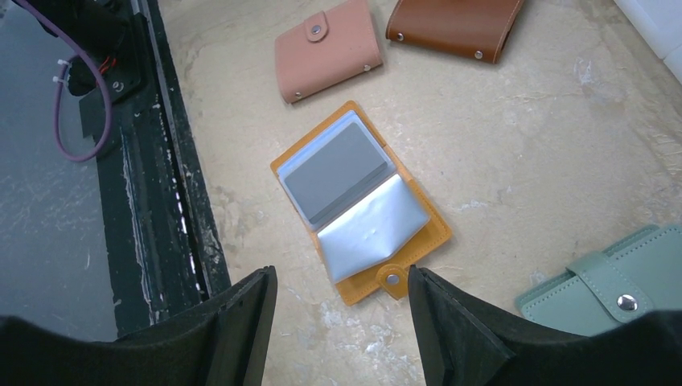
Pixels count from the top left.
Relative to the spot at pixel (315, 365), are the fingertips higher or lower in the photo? Higher.
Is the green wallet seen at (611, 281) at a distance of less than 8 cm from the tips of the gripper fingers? No.
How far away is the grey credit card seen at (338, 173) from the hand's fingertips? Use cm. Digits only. 17
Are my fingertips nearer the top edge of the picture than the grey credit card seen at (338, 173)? No.
